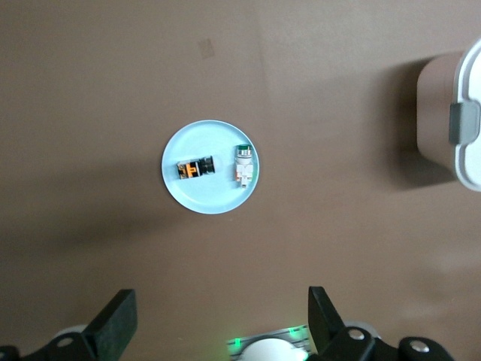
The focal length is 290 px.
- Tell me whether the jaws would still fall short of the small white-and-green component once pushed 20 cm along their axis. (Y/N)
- Y
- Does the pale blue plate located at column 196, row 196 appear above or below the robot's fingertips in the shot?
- above
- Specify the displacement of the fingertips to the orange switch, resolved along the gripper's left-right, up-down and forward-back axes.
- left by 7.8 cm, up by 5.8 cm and forward by 38.8 cm
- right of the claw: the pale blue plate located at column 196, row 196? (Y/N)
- N
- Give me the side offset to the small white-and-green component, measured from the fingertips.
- right by 1.1 cm
